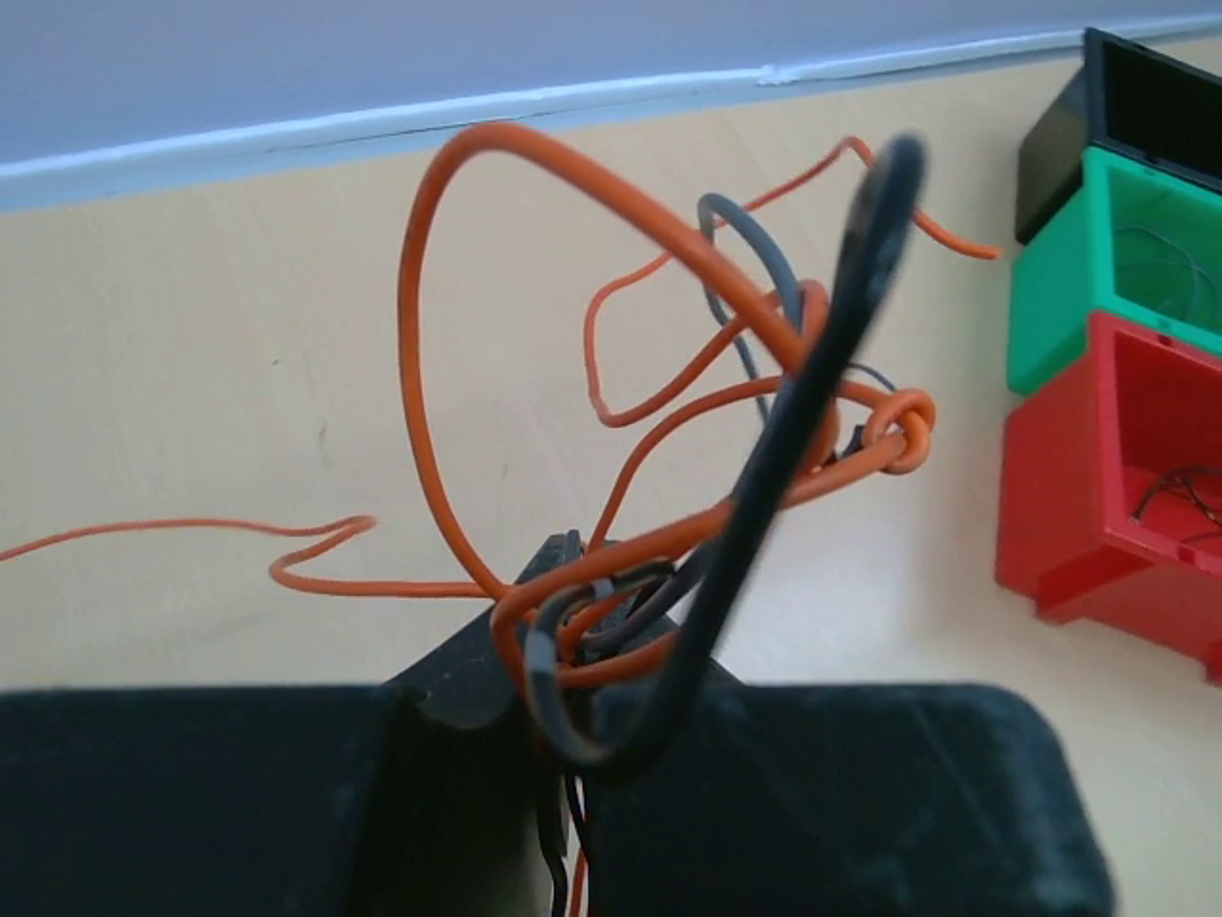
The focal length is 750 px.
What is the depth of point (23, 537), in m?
0.280
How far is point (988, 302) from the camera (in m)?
0.437
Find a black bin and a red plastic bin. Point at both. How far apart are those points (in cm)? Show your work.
Black bin: at (1135, 104), depth ≈ 47.1 cm
Red plastic bin: at (1075, 554), depth ≈ 30.4 cm
Gap across the image ≈ 30.3 cm
Depth gap = 47.1 − 30.4 = 16.7 cm
Straight-line distance = √(gap across the image² + depth gap²) = √(30.3² + 16.7²) = 34.6 cm
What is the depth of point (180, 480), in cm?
30.0
